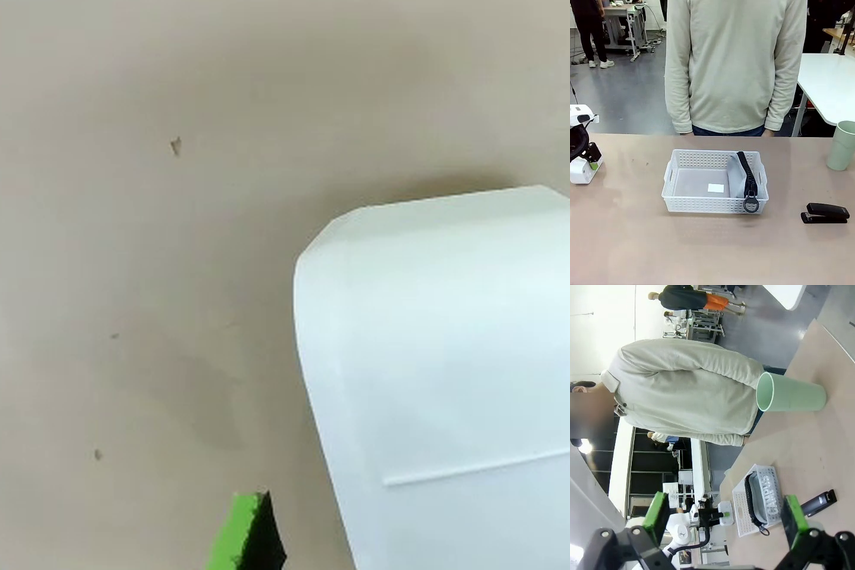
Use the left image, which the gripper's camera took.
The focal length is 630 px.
Operator: quick check: the block located at (x=467, y=408) or the spot at pixel (x=139, y=94) closer to cam?
Robot: the block located at (x=467, y=408)
Operator: How far is the spot at pixel (x=173, y=59) away from the block located at (x=467, y=408)? Give it in inches.
Robot: 4.4 in
Operator: Which is nearer to us in this shot, the spot at pixel (x=505, y=209) or the spot at pixel (x=34, y=71)?
Robot: the spot at pixel (x=505, y=209)
Operator: Check: the spot at pixel (x=189, y=52) nearer than 2.9 in to camera?
Robot: no
Operator: distance camera the spot at pixel (x=173, y=59)
Give it in inches.
Robot: 5.9 in
Operator: Give me the depth of the spot at pixel (x=197, y=34). Give it in inches.
Robot: 5.7 in
Operator: How far into the scene is the spot at pixel (x=119, y=558), counting from the camera? Give it in inches.
Robot: 7.7 in
